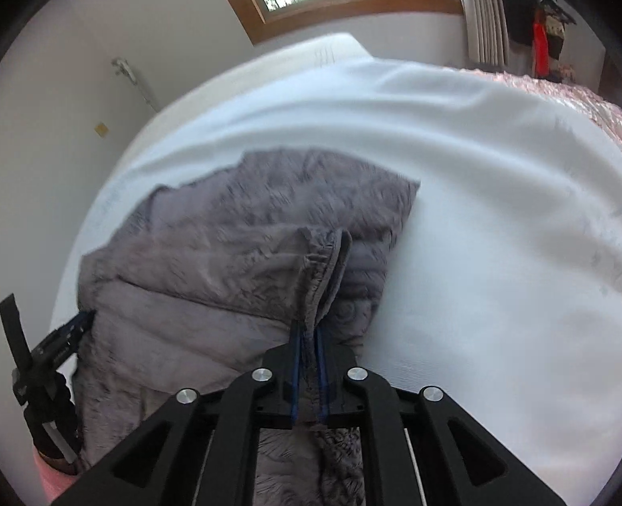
> Say which is more distant from the camera: the spot at pixel column 184, row 79 or the bed sheet seen at column 487, row 231.
spot at pixel column 184, row 79
> Of the jacket seen at column 248, row 240 and the spot at pixel column 177, row 157, which one is farther from the camera?
spot at pixel column 177, row 157
> Is the spot at pixel column 469, row 146 out past 30 centimeters from the camera? (Y/N)
N
> For this photo, is the spot at pixel column 367, row 347 or the spot at pixel column 272, row 176 closer to the camera?
spot at pixel column 367, row 347
> How far off is the spot at pixel column 490, row 285 from whoever took this picture (centimetres)?
12.7
> Need depth of the spot at pixel column 234, row 131 from the camera. [centimetres]
33.7
